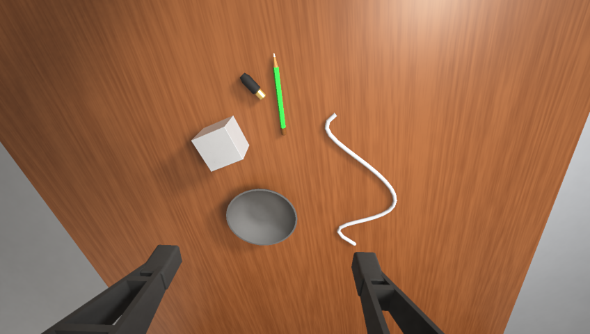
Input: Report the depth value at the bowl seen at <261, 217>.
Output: 48.0 centimetres
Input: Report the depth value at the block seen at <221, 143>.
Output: 35.7 centimetres
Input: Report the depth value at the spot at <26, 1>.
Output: 32.6 centimetres
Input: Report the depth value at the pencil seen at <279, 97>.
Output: 37.2 centimetres
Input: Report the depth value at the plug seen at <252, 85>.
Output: 35.8 centimetres
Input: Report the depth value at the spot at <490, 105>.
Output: 38.2 centimetres
